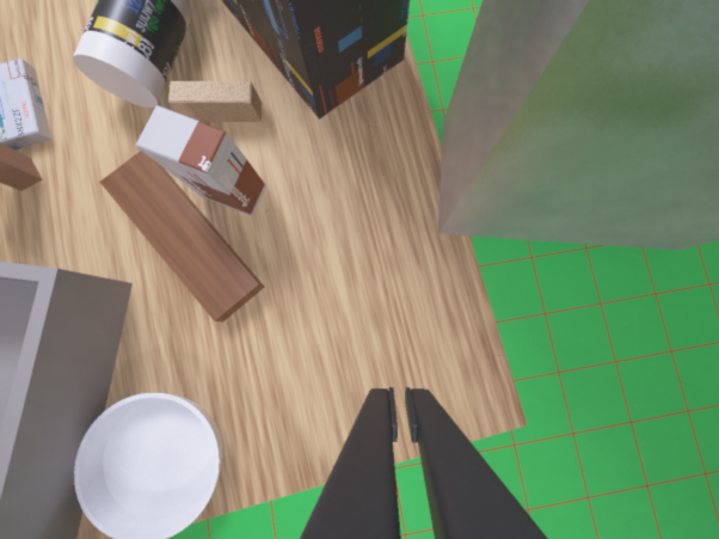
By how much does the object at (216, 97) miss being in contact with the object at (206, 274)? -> 3 centimeters
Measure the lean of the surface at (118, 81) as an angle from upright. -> 0 degrees
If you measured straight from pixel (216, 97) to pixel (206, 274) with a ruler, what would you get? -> 11 centimeters
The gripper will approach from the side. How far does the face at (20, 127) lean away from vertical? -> 90 degrees
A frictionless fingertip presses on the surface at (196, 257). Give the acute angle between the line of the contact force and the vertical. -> 0 degrees
